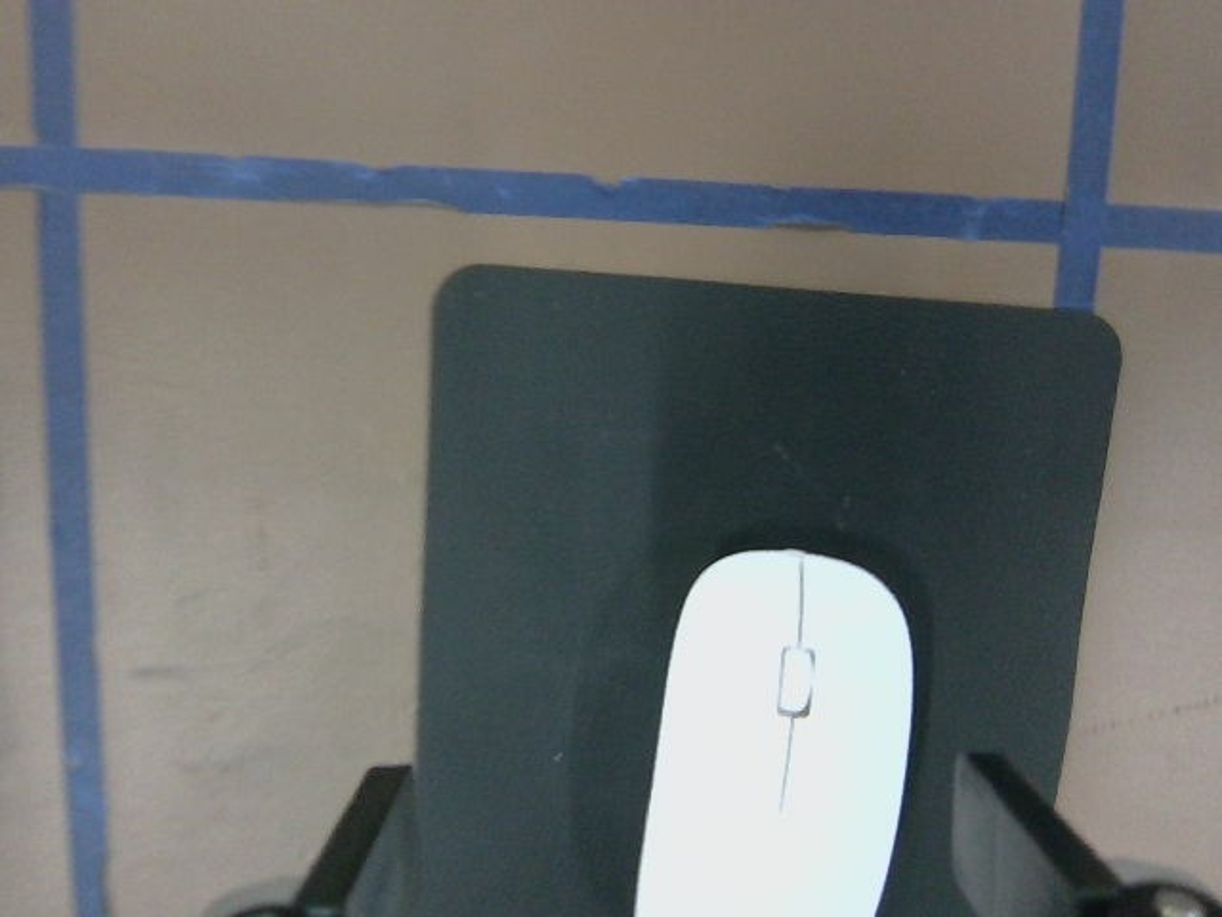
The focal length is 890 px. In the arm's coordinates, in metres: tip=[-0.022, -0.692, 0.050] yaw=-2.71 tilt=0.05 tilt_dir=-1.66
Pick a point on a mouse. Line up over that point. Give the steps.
Mouse: pixel (787, 702)
Spot straight below the gripper: (664, 706)
Error right in the picture ~ 0.028 m
Error up in the picture ~ 0.000 m
Picture right, in the arm's axes = (cos(yaw), sin(yaw)) = (cos(-2.71), sin(-2.71)) = (-0.908, -0.418)
Picture up, in the arm's axes = (-sin(yaw), cos(yaw)) = (0.418, -0.908)
Move = error right * picture right + error up * picture up = 0.028 * (-0.908, -0.418) + 0.000 * (0.418, -0.908) = (-0.025, -0.012) m
Target = tip + move = (-0.022, -0.692) + (-0.025, -0.012) = (-0.047, -0.704) m
Length of the move = sqrt((-0.025)**2 + (-0.012)**2) = 0.028 m
Lined up to begin with (within 0.02 m)? 0.028 >= 0.02, so no
